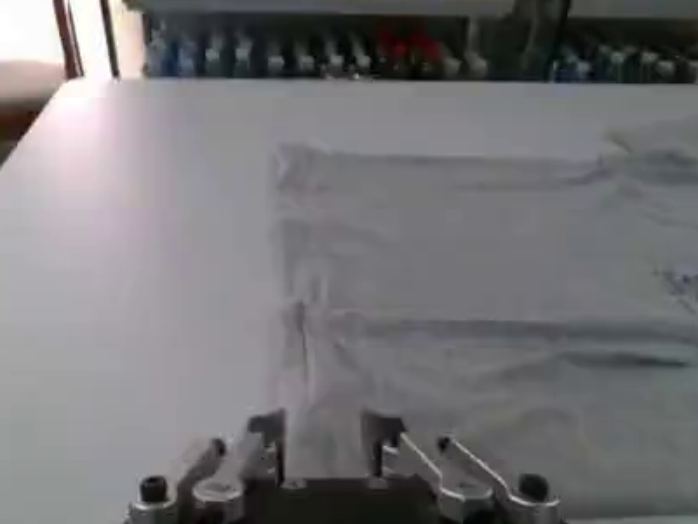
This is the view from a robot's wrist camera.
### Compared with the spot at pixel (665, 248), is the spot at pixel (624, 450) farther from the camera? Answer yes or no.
no

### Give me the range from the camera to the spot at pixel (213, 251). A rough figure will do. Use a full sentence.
From the look of it, the spot at pixel (213, 251) is 40 cm from the camera.

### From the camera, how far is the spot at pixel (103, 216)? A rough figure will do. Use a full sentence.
The spot at pixel (103, 216) appears at a camera distance of 42 cm.

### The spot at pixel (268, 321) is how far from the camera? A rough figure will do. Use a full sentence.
The estimated depth of the spot at pixel (268, 321) from the camera is 34 cm.

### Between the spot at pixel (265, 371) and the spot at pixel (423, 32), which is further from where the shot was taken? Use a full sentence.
In terms of distance to the camera, between the spot at pixel (423, 32) and the spot at pixel (265, 371) the larger belongs to the spot at pixel (423, 32).

